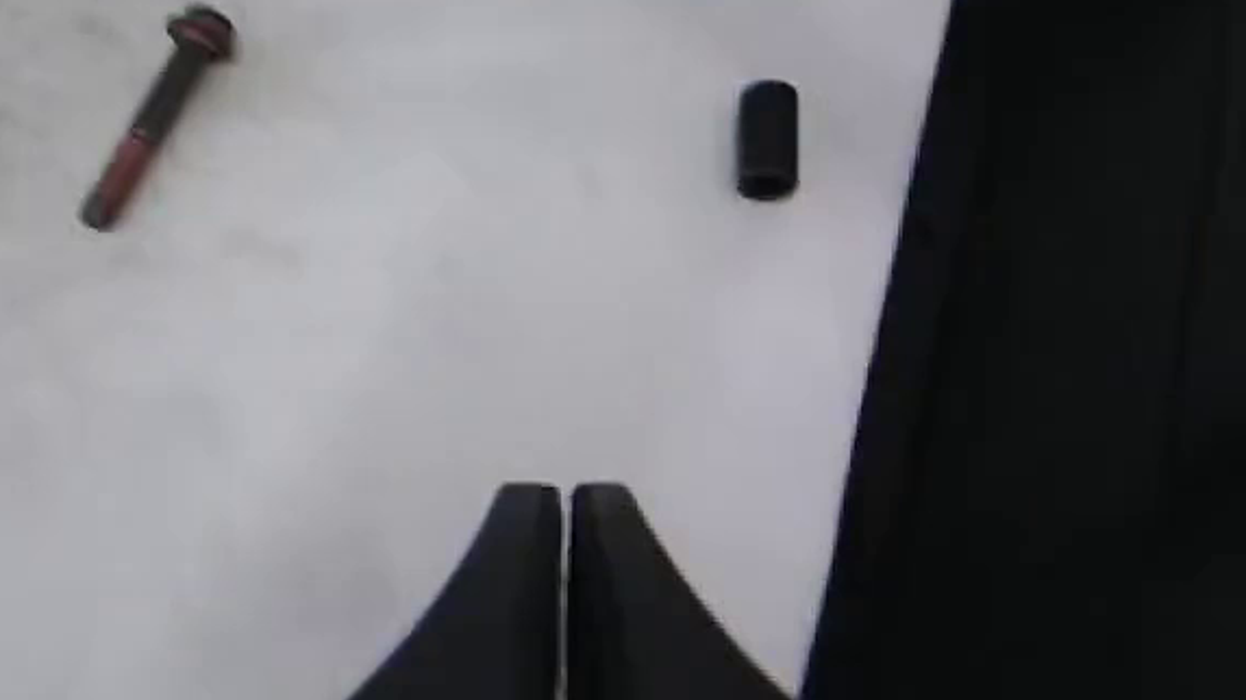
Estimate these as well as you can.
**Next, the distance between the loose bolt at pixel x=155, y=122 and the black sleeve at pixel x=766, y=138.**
175 millimetres

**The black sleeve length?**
36 millimetres

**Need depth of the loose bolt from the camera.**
305 millimetres

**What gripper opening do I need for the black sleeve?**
18 millimetres

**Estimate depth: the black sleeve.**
312 millimetres

